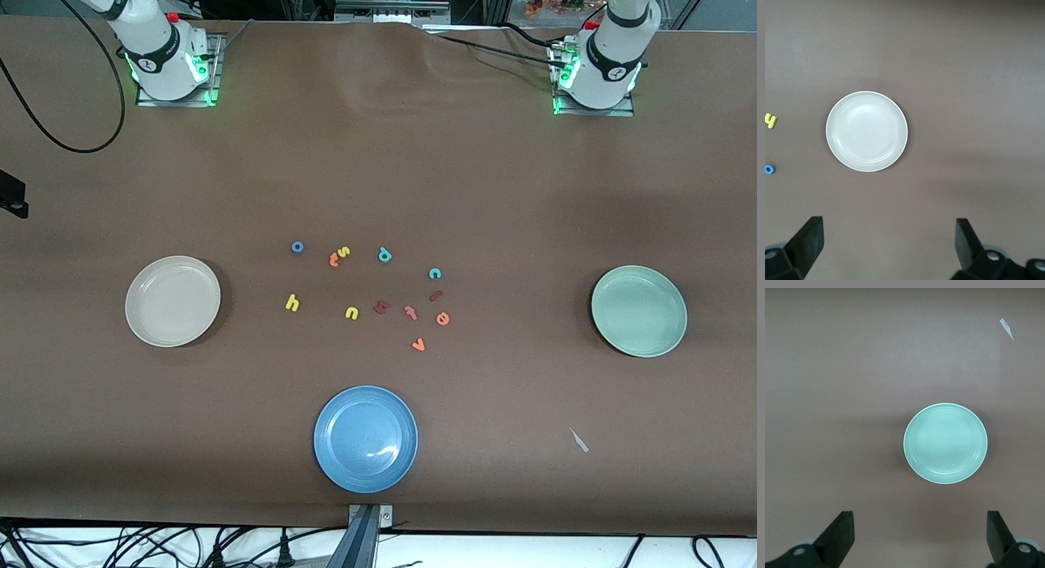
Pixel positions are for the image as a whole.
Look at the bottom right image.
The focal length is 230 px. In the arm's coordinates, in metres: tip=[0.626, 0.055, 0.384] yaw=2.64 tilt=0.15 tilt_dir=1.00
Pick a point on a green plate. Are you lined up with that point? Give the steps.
Green plate: at (945, 444)
Where the gripper would land: (932, 419)
Offset right in the picture ≈ 0.030 m
Offset up in the picture ≈ -0.062 m
Picture right, in the arm's axes = (cos(yaw), sin(yaw)) = (cos(2.64), sin(2.64)) = (-0.877, 0.481)
Picture up, in the arm's axes = (-sin(yaw), cos(yaw)) = (-0.481, -0.877)
Move = offset right × picture right + offset up × picture up = 0.030 × (-0.877, 0.481) + (-0.062) × (-0.481, -0.877) = (0.004, 0.069) m
Goal = tip + move = (0.626, 0.055) + (0.004, 0.069) = (0.630, 0.124) m
Distance to move = √(0.004² + 0.069²) = 0.069 m
Lined up (within 0.02 m)? 0.069 ≥ 0.02, so no
